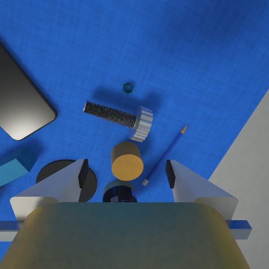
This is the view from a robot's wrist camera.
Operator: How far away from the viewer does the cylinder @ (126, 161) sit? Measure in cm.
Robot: Roughly 26.1 cm.
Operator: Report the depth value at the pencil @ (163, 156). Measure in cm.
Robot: That's 30.4 cm.
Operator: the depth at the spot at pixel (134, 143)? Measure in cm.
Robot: It's about 29.4 cm away.
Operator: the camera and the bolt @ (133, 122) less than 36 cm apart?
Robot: yes
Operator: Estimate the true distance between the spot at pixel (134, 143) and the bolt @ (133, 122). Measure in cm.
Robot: I get 5.8 cm.
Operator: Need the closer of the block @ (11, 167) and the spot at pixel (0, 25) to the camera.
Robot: the spot at pixel (0, 25)
